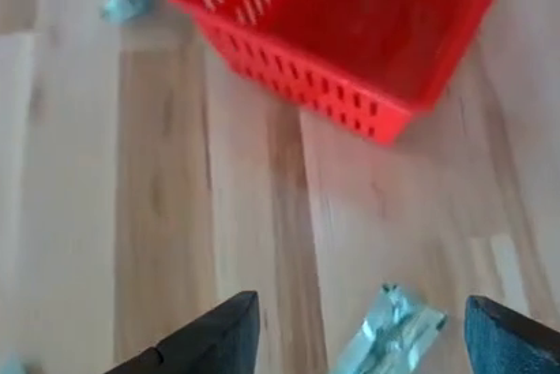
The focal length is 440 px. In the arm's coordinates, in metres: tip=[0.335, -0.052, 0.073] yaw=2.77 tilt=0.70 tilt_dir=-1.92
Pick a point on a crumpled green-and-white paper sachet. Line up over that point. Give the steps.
Crumpled green-and-white paper sachet: pixel (376, 359)
Spot straight below the gripper: (358, 351)
Gap right in the picture ≈ 0.008 m
Gap up in the picture ≈ -0.003 m
Picture right, in the arm's axes = (cos(yaw), sin(yaw)) = (cos(2.77), sin(2.77)) = (-0.932, 0.363)
Picture up, in the arm's axes = (-sin(yaw), cos(yaw)) = (-0.363, -0.932)
Move = gap right * picture right + gap up * picture up = 0.008 * (-0.932, 0.363) + (-0.003) * (-0.363, -0.932) = (-0.006, 0.006) m
Target = tip + move = (0.335, -0.052) + (-0.006, 0.006) = (0.329, -0.046) m
Distance to move = sqrt((-0.006)^2 + 0.006^2) = 0.008 m
Lined up to begin with (within 0.02 m)? 0.008 < 0.02, so yes
